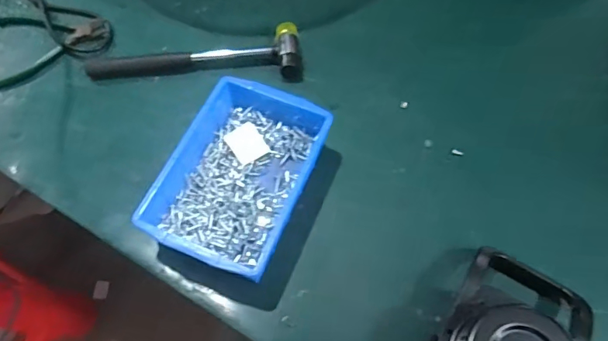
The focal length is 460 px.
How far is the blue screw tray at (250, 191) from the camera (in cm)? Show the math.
Edges: (272, 87), (190, 256)
True size parallel to the image plane ~ 20.3 cm
Size in the image = sqrt((272 - 190)**2 + (256 - 87)**2) = 188 px
Depth = focal length * true size / size in the image = 460 * 20.3 / 188 = 49.7 cm
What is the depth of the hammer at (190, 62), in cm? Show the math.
Edges: (85, 62), (302, 62)
True size parallel to the image plane ~ 27.9 cm
Size in the image = 302 - 85 = 217 px
Depth = focal length * true size / size in the image = 460 * 27.9 / 217 = 59.1 cm
